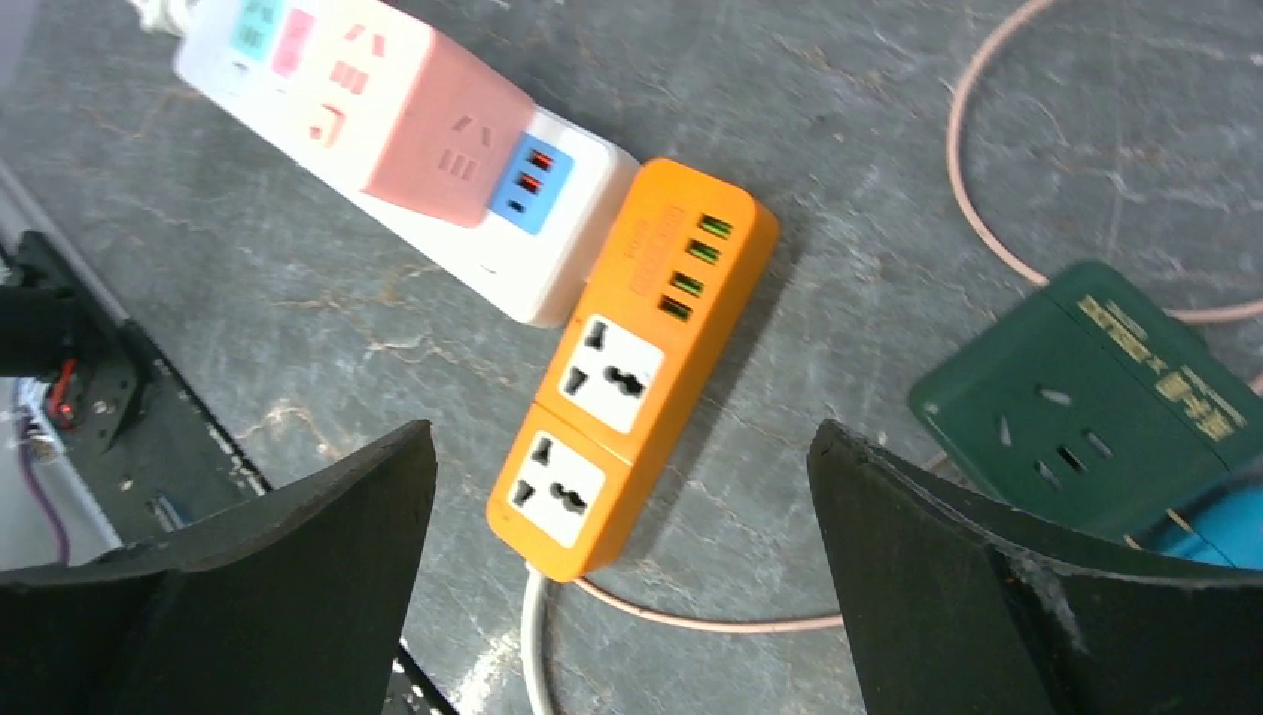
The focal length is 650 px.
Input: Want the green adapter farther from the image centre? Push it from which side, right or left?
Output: left
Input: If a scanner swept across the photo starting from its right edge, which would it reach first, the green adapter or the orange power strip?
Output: the green adapter
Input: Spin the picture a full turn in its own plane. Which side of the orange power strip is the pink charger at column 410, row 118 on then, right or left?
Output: left
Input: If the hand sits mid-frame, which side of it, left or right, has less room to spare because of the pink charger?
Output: left
